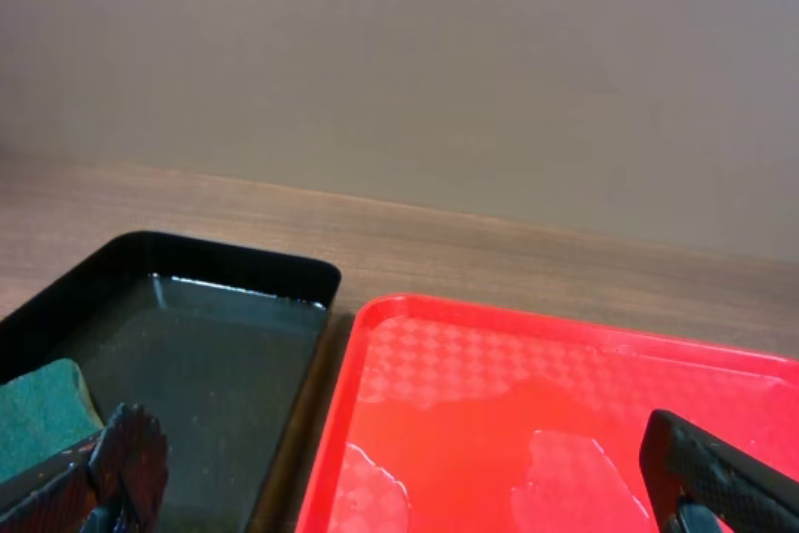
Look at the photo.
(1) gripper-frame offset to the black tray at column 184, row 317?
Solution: left 16.8 centimetres, then down 12.4 centimetres, then forward 24.1 centimetres
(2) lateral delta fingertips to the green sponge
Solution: left 19.5 centimetres
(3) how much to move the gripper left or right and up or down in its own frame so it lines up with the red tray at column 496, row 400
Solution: right 6.6 centimetres, then down 16.2 centimetres
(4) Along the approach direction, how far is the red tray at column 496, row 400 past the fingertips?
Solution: 19.4 centimetres
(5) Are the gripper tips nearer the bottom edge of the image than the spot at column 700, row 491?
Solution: no
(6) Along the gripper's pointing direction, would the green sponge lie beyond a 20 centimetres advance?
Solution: no
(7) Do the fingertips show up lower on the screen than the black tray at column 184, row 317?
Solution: yes
